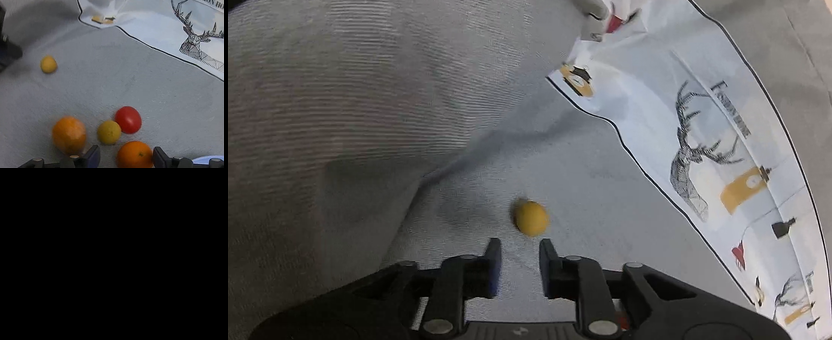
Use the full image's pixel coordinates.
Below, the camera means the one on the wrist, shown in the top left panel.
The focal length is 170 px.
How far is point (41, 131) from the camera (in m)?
0.190
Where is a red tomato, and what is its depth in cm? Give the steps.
Pixel: (129, 119)
Edge pixels: (120, 108), (137, 131)
Size in pixels = √((137 − 120)² + (131 − 108)²) = 29 px
Real size ≈ 3.5 cm
Distance from the camera = focal length × real size ÷ size in pixels = 170 × 3.5 ÷ 29 = 20.5 cm
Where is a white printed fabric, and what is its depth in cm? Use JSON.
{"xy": [207, 26], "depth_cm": 37.7}
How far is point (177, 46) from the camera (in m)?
0.362
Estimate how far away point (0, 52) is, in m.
0.140
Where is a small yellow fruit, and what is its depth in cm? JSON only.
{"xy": [48, 64], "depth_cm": 23.4}
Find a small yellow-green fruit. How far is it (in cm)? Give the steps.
Pixel: (109, 132)
Edge pixels: (96, 132), (121, 132)
Size in pixels = 121 − 96 = 25 px
Real size ≈ 2.8 cm
Distance from the camera = focal length × real size ÷ size in pixels = 170 × 2.8 ÷ 25 = 19.0 cm
